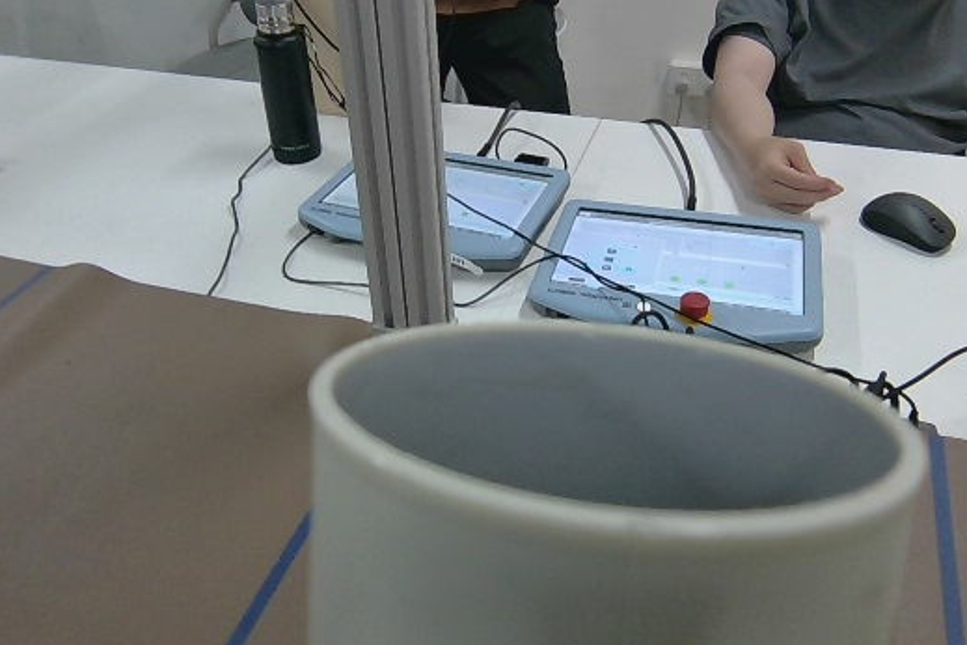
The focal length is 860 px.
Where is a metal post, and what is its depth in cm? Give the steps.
Location: (388, 68)
Endpoints: (345, 67), (436, 62)
Apparent size = √((436 − 345)² + (67 − 62)²) = 91 px
True size ≈ 6.3 cm
Distance from the camera = focal length × true size / apparent size = 860 × 6.3 / 91 = 59.5 cm
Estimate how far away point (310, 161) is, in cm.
125.3
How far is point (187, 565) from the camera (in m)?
0.552
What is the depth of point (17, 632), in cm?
51.6
